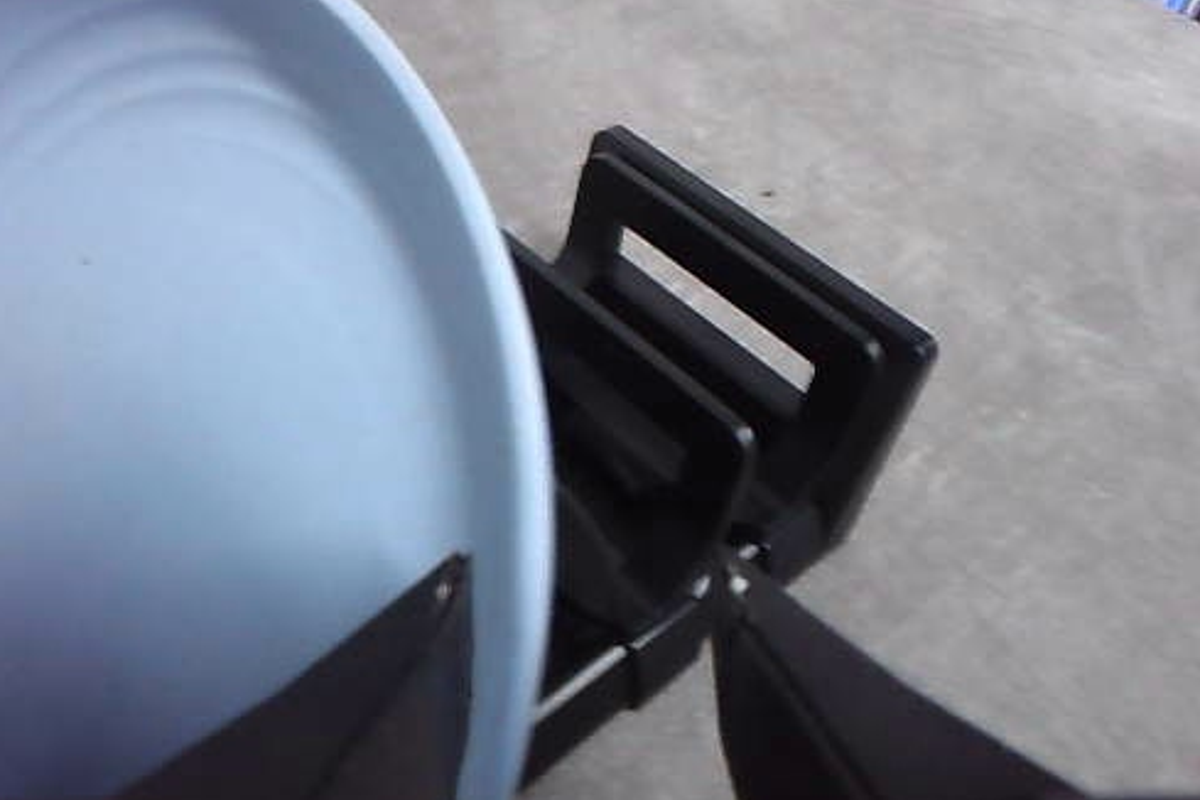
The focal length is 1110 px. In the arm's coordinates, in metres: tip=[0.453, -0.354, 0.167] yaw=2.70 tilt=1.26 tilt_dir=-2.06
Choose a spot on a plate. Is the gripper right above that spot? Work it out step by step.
Plate: at (168, 376)
Where the gripper would land: below the picture
Error right in the picture ≈ -0.067 m
Error up in the picture ≈ 0.058 m
Picture right, in the arm's axes = (cos(yaw), sin(yaw)) = (cos(2.70), sin(2.70)) = (-0.904, 0.427)
Picture up, in the arm's axes = (-sin(yaw), cos(yaw)) = (-0.427, -0.904)
Move = error right × picture right + error up × picture up = -0.067 × (-0.904, 0.427) + 0.058 × (-0.427, -0.904) = (0.036, -0.081) m
Target = tip + move = (0.453, -0.354) + (0.036, -0.081) = (0.489, -0.435) m
Length of the move = √(0.036² + (-0.081)²) = 0.089 m
Lined up (within 0.02 m)? 0.089 ≥ 0.02, so no
